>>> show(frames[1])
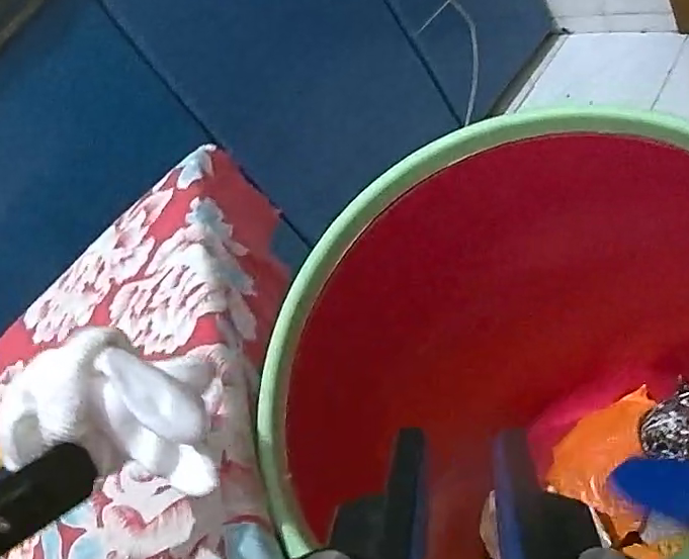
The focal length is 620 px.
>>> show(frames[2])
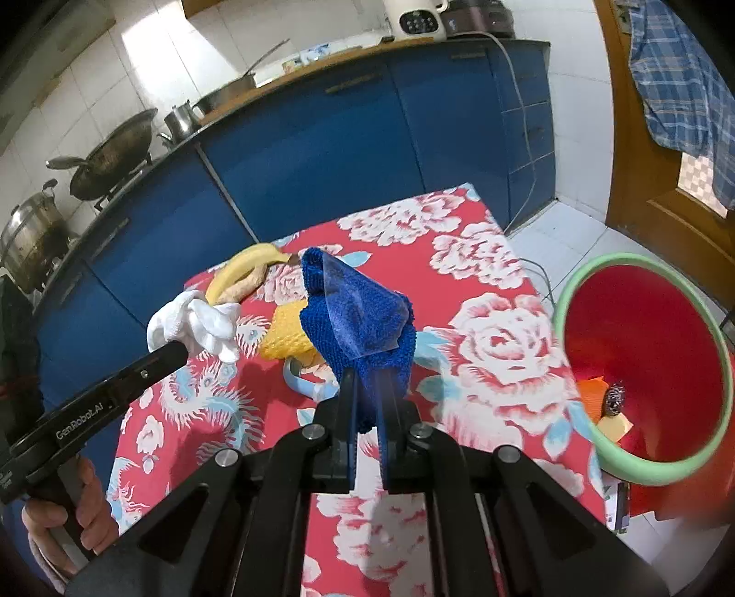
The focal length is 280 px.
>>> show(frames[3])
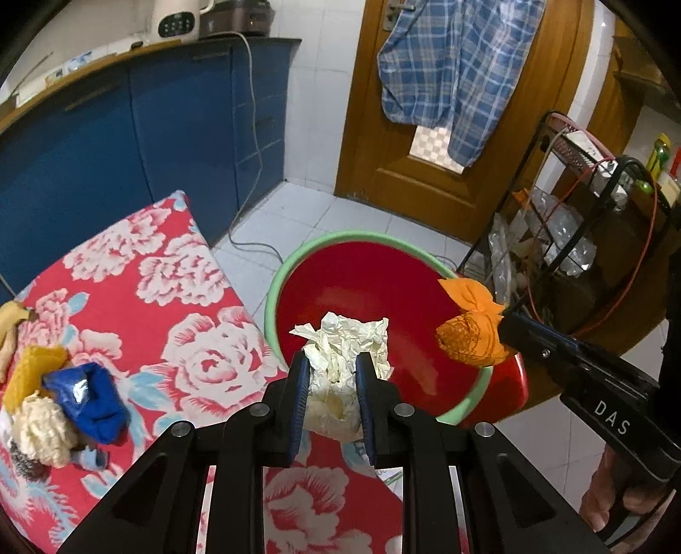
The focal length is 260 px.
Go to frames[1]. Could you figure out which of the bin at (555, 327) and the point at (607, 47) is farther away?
point at (607, 47)

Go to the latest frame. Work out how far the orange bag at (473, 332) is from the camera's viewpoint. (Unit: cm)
14.0

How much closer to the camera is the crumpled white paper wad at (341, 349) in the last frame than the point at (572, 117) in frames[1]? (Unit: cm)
15.4

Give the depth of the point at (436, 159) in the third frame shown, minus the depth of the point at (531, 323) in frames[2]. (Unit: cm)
77.3

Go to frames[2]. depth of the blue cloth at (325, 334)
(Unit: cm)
14.0

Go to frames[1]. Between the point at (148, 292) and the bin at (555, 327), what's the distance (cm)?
25.6

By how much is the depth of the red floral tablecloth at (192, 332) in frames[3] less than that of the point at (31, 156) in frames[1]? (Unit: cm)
49.4

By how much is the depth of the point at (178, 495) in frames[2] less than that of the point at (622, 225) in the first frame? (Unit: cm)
25.2

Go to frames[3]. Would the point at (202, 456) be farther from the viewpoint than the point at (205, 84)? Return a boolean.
False

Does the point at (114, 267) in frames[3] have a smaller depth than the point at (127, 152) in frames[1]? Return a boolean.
True

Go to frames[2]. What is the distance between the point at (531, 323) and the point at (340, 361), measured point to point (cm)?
16.6

